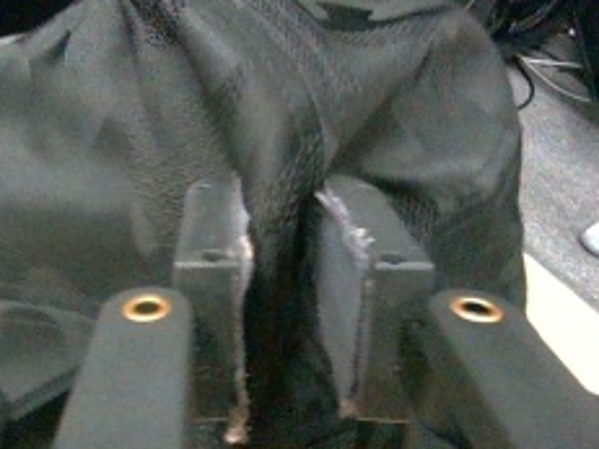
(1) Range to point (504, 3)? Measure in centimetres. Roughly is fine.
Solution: Looks like 164 centimetres.
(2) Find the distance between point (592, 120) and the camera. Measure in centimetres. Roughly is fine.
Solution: 177 centimetres.
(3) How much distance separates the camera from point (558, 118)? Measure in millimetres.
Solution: Its depth is about 1753 millimetres.
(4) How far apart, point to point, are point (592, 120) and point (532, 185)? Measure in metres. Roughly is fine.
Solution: About 0.42 metres, straight-line.
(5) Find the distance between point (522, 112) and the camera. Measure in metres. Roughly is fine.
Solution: About 1.73 metres from the camera.
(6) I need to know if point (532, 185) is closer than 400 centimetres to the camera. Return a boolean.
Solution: True
